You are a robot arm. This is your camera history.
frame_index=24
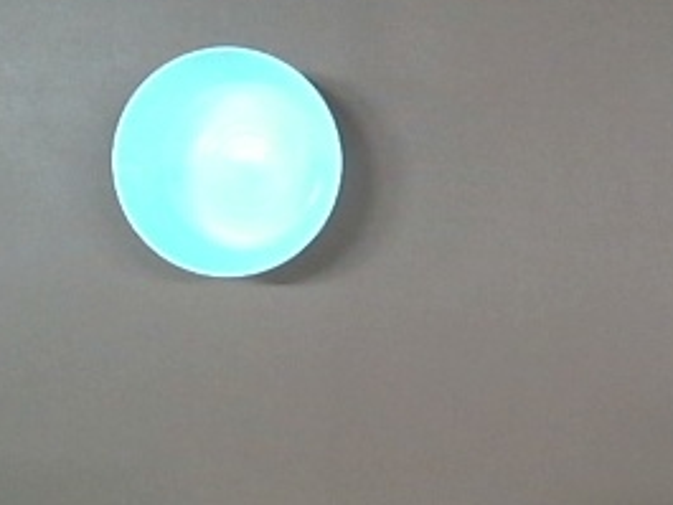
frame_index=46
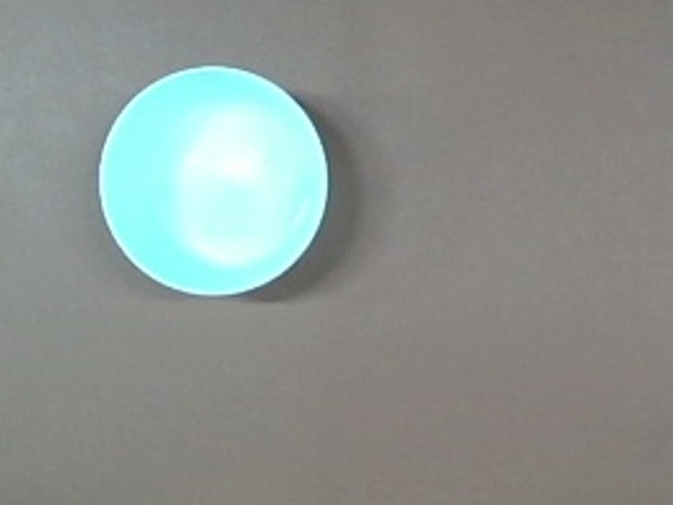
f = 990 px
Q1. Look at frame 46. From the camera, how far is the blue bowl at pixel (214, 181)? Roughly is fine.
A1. 552 millimetres

